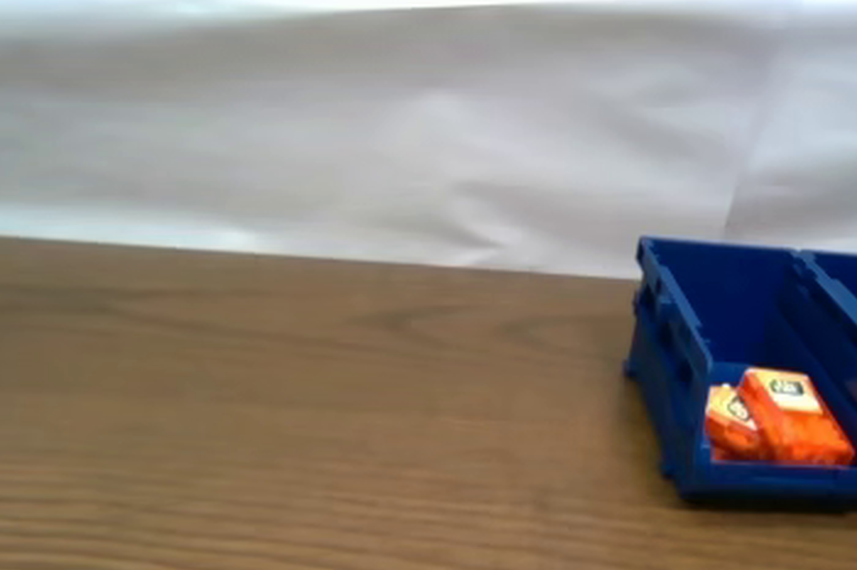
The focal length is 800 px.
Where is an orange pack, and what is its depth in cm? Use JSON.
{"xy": [809, 441], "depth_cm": 37.7}
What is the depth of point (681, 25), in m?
0.507
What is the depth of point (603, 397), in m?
0.473
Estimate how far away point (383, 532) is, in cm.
35.9
